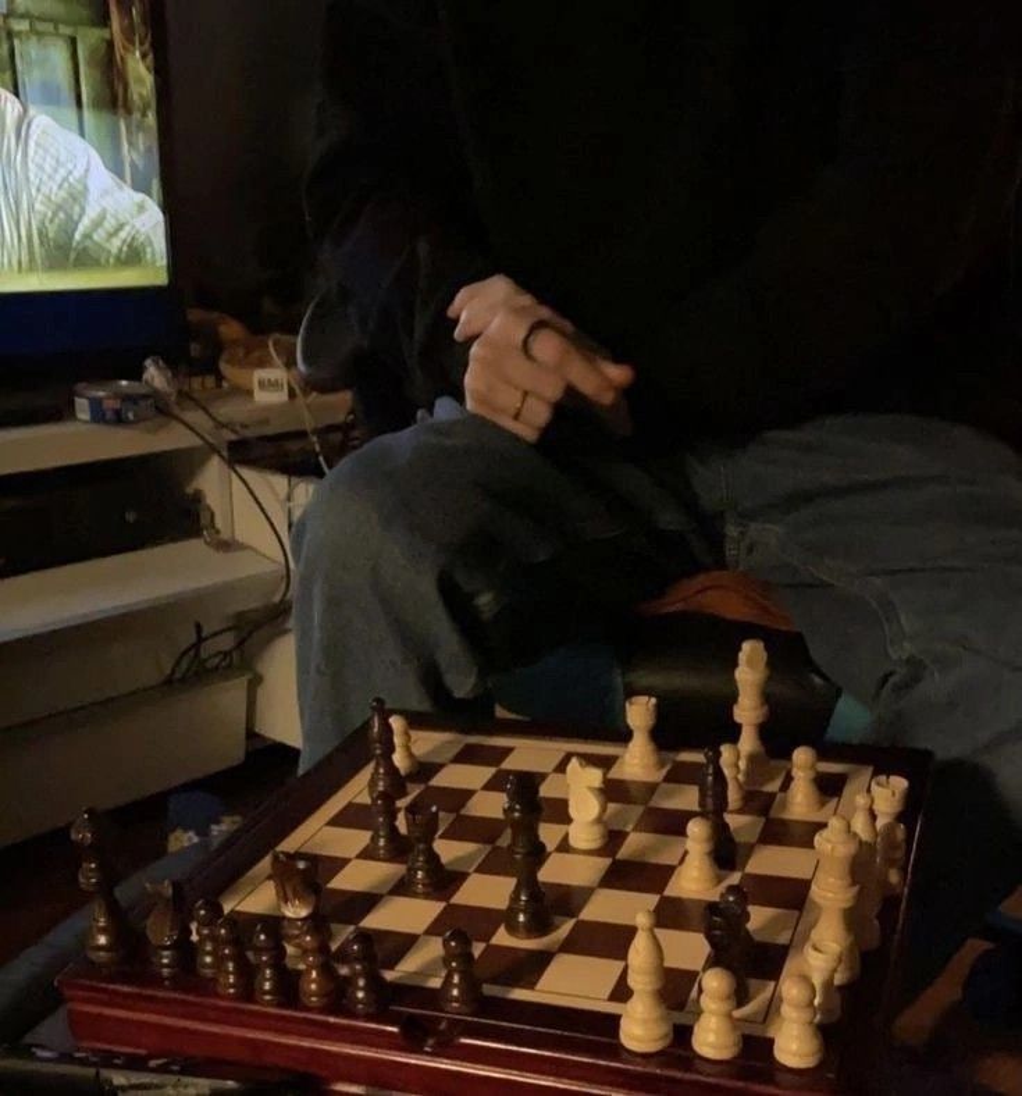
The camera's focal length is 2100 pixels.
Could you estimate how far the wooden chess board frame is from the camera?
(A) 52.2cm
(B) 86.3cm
(B)
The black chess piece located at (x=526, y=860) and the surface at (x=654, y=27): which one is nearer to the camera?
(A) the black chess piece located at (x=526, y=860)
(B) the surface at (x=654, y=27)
(A)
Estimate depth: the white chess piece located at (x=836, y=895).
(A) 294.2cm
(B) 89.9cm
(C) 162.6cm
(B)
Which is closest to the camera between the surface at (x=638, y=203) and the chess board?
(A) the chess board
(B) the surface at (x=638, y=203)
(A)
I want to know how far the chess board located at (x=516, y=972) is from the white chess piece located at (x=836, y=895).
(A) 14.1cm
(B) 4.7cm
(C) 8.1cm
(A)
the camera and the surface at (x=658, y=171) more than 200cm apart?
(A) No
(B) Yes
(A)
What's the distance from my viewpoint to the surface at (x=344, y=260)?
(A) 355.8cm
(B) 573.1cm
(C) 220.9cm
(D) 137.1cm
(D)
